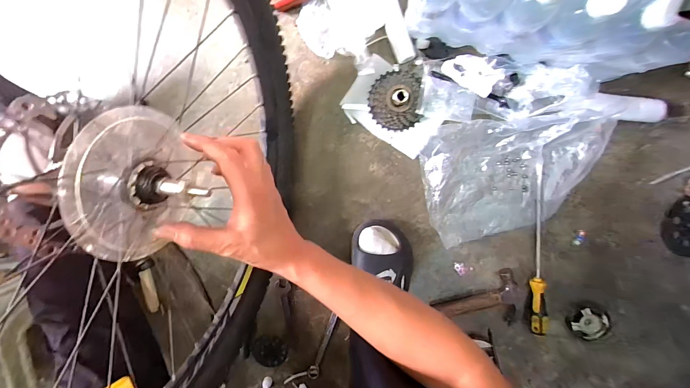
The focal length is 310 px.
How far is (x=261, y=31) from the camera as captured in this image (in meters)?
0.44

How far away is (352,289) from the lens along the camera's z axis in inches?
13.10

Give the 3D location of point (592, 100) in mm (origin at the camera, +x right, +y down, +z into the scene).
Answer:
(405, -152, 506)

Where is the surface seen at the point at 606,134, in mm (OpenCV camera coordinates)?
(419, -95, 497)

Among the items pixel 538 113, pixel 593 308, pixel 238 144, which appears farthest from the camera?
pixel 593 308

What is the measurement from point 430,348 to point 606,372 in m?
0.58

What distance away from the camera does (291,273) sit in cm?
33.1

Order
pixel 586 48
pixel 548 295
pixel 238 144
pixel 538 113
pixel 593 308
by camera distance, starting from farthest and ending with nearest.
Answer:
pixel 548 295, pixel 593 308, pixel 538 113, pixel 586 48, pixel 238 144

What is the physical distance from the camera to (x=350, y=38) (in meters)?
0.56

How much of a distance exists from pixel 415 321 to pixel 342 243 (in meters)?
0.29

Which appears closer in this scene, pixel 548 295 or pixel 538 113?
pixel 538 113

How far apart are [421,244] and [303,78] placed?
39.6 cm

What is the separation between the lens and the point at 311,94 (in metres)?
0.59

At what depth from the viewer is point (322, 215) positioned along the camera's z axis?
61.1 centimetres

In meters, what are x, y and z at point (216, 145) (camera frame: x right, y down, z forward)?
(-0.126, -0.048, 0.303)

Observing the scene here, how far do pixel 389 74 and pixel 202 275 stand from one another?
1.829 ft

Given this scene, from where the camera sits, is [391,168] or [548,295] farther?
[548,295]

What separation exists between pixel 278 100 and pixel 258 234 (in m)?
0.29

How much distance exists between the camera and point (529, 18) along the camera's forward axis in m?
0.39

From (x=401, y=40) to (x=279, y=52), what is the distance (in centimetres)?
21.3

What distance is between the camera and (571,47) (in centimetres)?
43.2

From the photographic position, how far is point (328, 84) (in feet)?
1.91

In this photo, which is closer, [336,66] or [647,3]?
[647,3]
